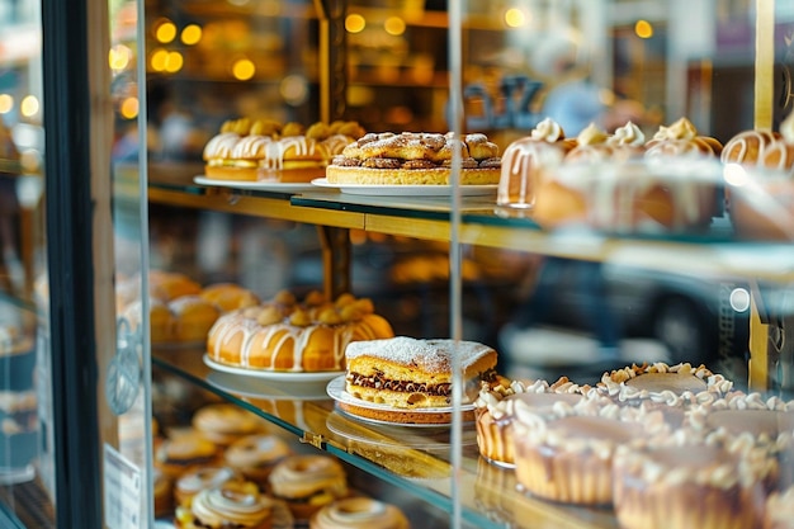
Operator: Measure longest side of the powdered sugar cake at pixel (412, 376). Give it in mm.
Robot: ~172 mm
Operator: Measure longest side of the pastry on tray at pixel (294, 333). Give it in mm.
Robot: ~242 mm
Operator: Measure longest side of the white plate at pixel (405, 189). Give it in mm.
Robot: ~203 mm
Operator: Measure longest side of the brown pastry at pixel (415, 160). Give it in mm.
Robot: ~193 mm
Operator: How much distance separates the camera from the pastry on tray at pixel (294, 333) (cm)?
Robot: ~212.9 cm
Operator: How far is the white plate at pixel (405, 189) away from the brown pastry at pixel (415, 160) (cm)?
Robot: ~4.8 cm
